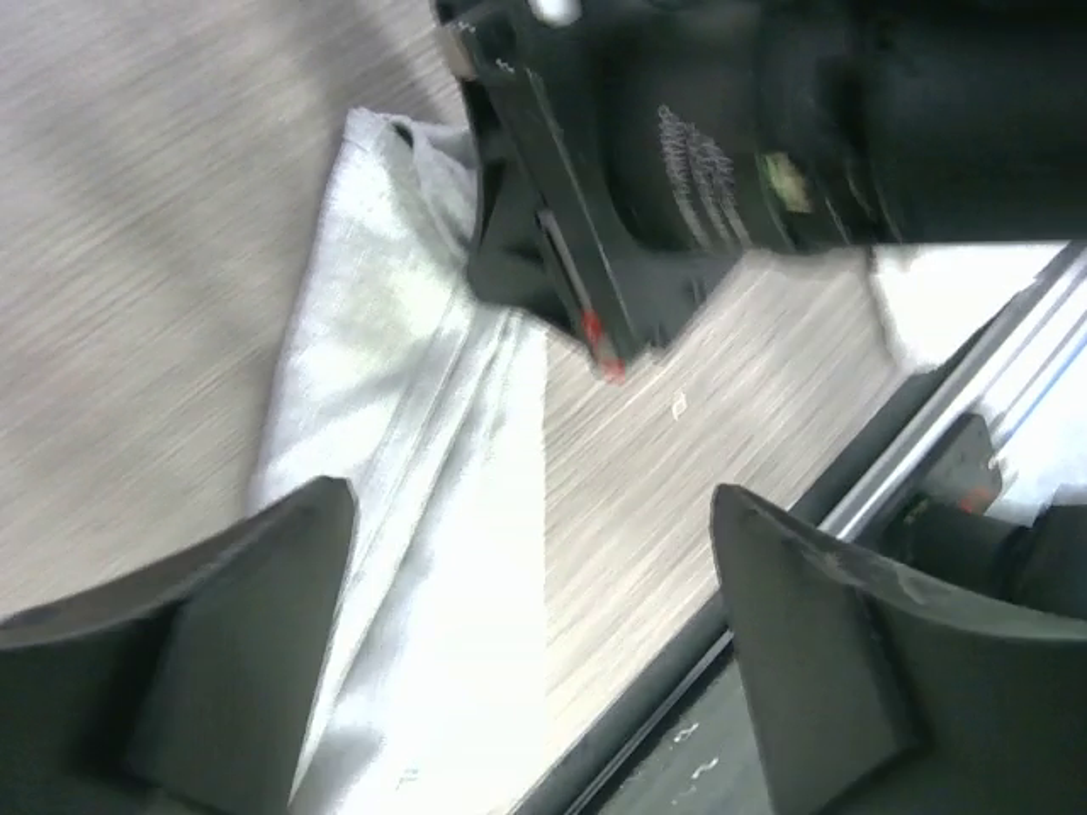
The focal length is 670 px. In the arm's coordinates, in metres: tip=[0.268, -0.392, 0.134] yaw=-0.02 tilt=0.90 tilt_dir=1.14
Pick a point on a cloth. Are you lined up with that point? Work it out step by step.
Cloth: at (410, 386)
Going straight down, the gripper lands at: (392, 437)
Gap right in the picture ≈ 0.007 m
Gap up in the picture ≈ 0.019 m
Picture right, in the arm's axes = (cos(yaw), sin(yaw)) = (cos(-0.02), sin(-0.02)) = (1.000, -0.020)
Picture up, in the arm's axes = (-sin(yaw), cos(yaw)) = (0.020, 1.000)
Move = gap right · picture right + gap up · picture up = 0.007 · (1.000, -0.020) + 0.019 · (0.020, 1.000) = (0.007, 0.019) m
Goal = tip + move = (0.268, -0.392) + (0.007, 0.019) = (0.275, -0.373) m
Length of the move = √(0.007² + 0.019²) = 0.02025 m
Lined up (within 0.02 m)? 0.02025 ≥ 0.02, so no
